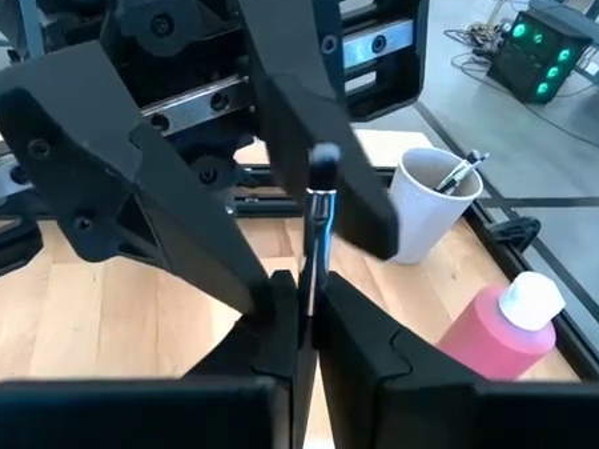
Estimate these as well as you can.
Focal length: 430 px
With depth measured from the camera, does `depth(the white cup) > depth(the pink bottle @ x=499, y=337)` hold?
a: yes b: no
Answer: a: yes
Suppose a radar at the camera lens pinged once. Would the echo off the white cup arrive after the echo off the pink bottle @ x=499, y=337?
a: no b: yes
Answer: b: yes
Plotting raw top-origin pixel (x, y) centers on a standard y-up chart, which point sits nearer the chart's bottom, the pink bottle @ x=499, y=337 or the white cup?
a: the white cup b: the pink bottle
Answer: a: the white cup
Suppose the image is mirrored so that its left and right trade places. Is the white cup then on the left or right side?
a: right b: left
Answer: b: left
